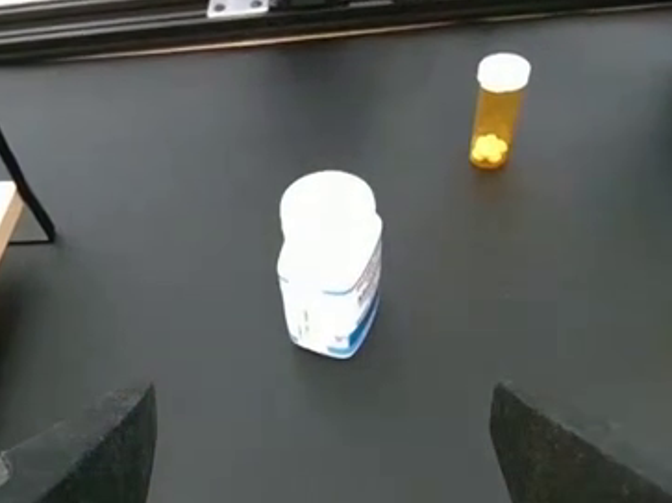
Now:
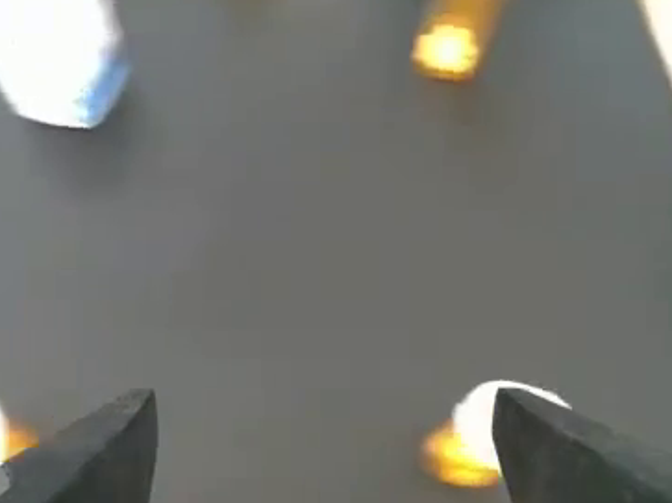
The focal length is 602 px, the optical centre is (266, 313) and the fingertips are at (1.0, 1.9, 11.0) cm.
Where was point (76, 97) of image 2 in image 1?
[340, 334]
